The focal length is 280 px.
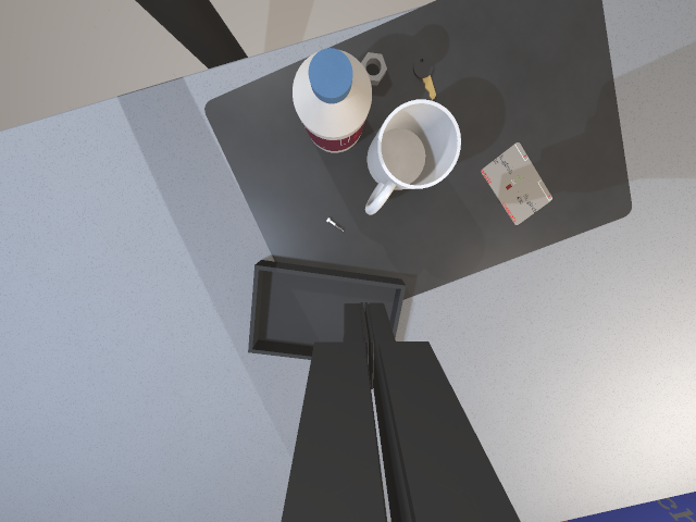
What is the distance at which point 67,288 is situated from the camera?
366 mm

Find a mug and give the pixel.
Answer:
[412, 150]

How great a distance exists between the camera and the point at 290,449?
0.434 m

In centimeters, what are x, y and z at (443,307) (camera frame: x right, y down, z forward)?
(12.9, 6.3, 38.6)

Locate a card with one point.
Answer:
[517,184]

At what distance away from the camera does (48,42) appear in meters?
1.008

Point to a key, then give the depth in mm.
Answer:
(425, 73), 315 mm

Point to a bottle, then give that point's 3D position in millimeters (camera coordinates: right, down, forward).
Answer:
(332, 90), at (-11, -116, 194)

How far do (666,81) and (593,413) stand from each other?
452mm

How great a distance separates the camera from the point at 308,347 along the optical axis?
1.266 feet

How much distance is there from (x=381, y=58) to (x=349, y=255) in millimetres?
219

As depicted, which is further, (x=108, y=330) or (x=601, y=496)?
(x=601, y=496)

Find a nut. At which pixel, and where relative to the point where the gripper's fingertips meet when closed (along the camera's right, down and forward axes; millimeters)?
[378, 62], offset (25, -247, 149)

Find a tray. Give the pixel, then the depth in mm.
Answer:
[311,306], 376 mm

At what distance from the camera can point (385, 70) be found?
0.304 meters

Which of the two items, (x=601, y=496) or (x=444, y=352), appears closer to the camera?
(x=444, y=352)

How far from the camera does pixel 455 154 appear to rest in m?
0.247

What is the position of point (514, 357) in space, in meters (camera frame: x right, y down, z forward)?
(0.239, 0.138, 0.407)

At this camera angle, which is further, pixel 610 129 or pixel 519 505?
pixel 519 505

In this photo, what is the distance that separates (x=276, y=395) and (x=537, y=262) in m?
0.403

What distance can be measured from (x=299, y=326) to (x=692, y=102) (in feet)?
1.787

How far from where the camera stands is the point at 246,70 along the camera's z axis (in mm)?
313

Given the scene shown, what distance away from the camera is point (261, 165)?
1.104 feet
